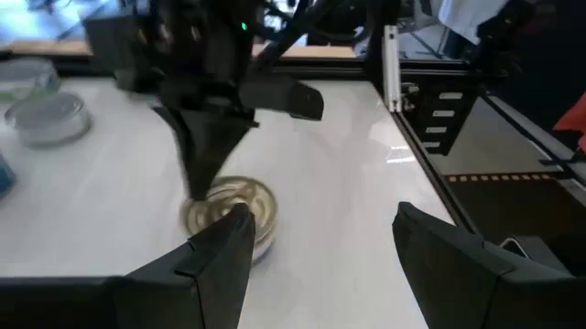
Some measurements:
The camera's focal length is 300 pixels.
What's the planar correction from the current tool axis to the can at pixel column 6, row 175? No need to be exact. Move the gripper 32 centimeters to the left and 6 centimeters down.
